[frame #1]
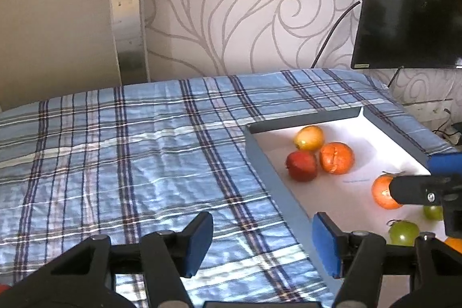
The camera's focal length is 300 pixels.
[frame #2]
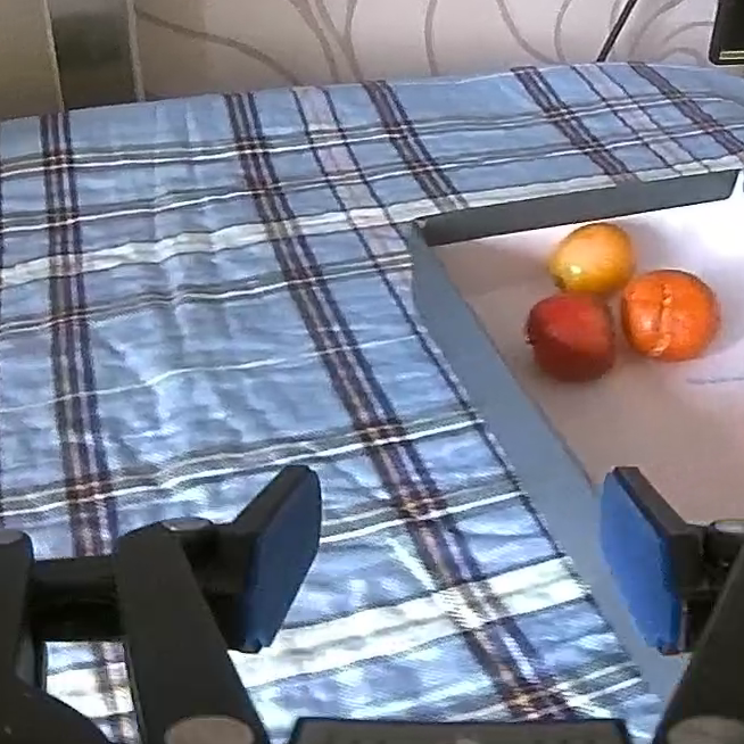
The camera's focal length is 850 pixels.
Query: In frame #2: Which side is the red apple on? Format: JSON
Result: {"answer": "right"}
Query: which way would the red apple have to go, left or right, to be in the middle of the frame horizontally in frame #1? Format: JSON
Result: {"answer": "left"}
